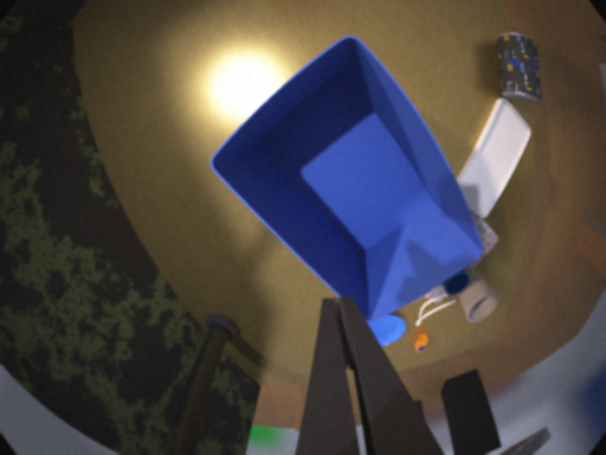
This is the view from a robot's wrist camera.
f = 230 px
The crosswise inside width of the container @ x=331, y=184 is 0.165 m.
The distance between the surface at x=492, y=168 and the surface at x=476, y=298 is 0.231 m.
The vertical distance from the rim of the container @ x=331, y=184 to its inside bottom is 0.156 m.
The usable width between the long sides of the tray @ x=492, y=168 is 0.098 m.
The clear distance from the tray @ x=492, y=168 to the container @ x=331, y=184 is 0.040 m.
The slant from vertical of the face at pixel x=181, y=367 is 0°.
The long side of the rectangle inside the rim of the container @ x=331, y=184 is 0.258 m.
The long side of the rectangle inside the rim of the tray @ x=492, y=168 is 0.205 m.
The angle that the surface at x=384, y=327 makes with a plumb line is 90°.
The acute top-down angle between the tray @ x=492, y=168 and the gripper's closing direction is 65°.
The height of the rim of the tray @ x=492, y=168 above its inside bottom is 0.011 m.
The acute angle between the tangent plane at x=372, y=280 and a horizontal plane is 90°.
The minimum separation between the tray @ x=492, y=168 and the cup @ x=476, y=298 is 0.107 m.
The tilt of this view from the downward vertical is 28°.
